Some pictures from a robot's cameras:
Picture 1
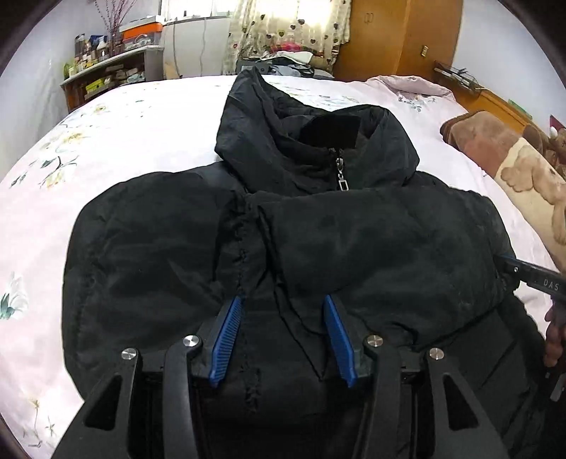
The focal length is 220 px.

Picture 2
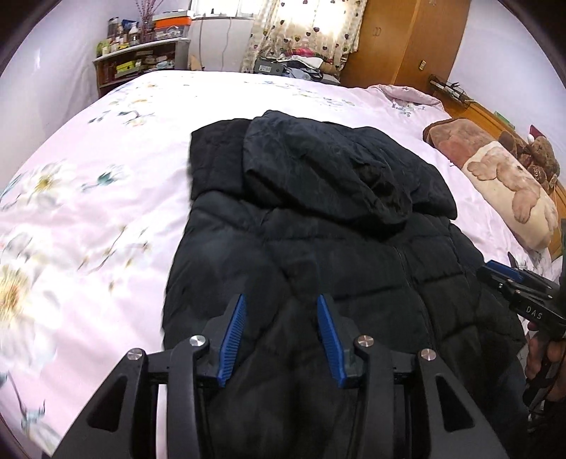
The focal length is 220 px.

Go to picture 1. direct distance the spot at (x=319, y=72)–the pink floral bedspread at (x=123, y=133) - 1435 mm
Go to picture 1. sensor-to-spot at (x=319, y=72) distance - 1158 mm
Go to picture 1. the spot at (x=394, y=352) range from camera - 62 mm
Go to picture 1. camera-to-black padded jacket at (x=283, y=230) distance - 121 mm
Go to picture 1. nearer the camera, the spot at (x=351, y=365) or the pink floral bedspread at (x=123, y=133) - the spot at (x=351, y=365)
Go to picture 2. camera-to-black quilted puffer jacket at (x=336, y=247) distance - 217 mm
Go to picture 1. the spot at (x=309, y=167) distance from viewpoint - 205 mm
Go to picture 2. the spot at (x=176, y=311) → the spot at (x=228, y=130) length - 225 mm
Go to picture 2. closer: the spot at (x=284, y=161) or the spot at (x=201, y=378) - the spot at (x=201, y=378)
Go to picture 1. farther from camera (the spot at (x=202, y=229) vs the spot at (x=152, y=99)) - the spot at (x=152, y=99)
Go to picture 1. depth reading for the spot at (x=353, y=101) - 597 mm
